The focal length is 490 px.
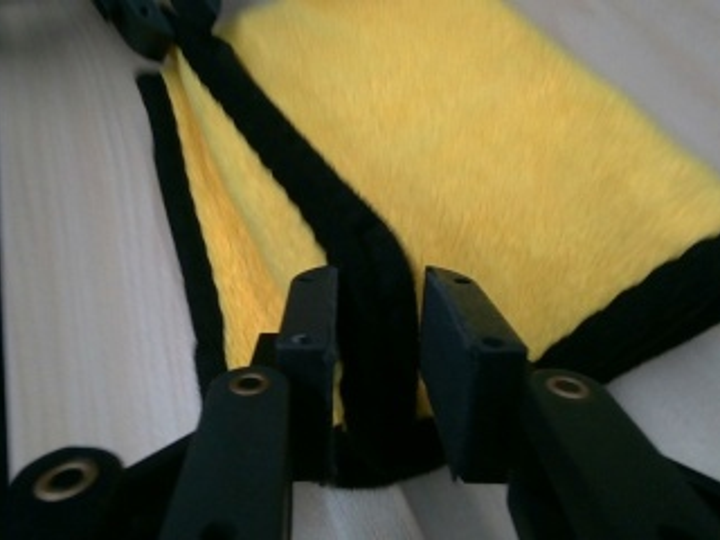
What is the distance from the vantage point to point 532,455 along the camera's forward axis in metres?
0.064

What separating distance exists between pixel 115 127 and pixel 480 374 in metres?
0.210

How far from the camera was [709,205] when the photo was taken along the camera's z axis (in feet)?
0.446

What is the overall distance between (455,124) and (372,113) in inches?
1.18

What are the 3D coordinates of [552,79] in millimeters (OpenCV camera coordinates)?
(68, -67, 176)

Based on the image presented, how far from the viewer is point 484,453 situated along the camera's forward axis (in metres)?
0.073

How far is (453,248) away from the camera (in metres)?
0.139

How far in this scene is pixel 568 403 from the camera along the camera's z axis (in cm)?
6.5

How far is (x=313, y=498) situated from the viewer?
0.406 feet

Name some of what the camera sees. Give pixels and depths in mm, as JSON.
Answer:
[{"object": "yellow towel", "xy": [532, 147], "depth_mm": 164}, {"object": "black hem", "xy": [327, 214], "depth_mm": 127}]

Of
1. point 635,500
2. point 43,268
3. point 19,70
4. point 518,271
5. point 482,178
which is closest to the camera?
point 635,500

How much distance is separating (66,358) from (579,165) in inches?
6.92

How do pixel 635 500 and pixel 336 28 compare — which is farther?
pixel 336 28

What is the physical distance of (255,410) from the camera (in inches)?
2.41

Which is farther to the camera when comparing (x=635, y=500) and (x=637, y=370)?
(x=637, y=370)

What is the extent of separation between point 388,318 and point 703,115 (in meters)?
0.142

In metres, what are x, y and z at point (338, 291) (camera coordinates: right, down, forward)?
(-0.005, 0.004, 0.101)

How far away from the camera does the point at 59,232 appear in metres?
0.187
